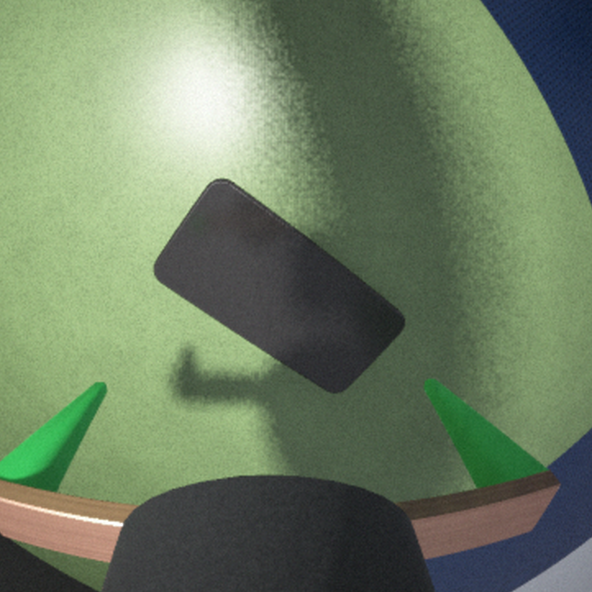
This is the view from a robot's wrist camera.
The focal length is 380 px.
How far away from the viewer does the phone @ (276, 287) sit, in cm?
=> about 22.8 centimeters
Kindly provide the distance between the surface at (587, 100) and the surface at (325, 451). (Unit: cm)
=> about 163.9 centimeters
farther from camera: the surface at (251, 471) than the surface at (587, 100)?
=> nope
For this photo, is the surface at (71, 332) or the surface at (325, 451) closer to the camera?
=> the surface at (71, 332)
